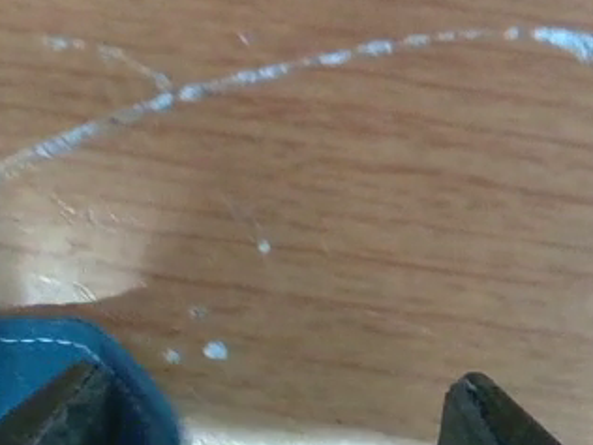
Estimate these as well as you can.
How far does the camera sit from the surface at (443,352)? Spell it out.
eleven centimetres

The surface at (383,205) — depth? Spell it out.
ten centimetres

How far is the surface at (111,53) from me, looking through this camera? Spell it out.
ten centimetres

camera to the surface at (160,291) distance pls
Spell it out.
eleven centimetres

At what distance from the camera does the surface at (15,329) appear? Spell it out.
eleven centimetres

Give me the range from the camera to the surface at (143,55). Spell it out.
ten centimetres

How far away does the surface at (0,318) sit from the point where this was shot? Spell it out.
eleven centimetres

